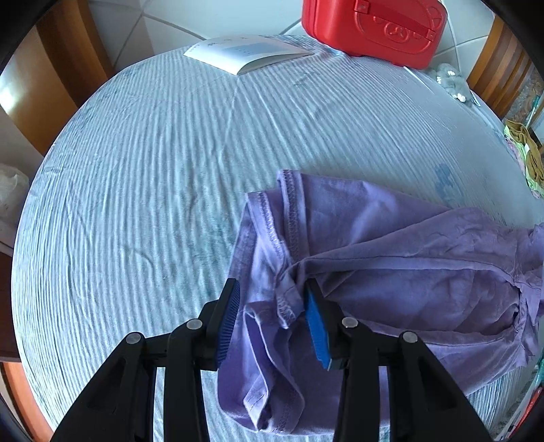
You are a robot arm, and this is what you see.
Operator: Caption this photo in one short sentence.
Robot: A dark robot gripper reaches over a crumpled purple garment on a pale blue striped cloth.
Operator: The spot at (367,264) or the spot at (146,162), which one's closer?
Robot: the spot at (367,264)
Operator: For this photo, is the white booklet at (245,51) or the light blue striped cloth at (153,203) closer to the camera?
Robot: the light blue striped cloth
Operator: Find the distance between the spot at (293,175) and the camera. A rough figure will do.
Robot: 157 mm
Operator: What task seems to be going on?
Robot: The gripper seems to be handling a crumpled garment, perhaps to spread it out or fold it.
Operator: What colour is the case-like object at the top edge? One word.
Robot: Red
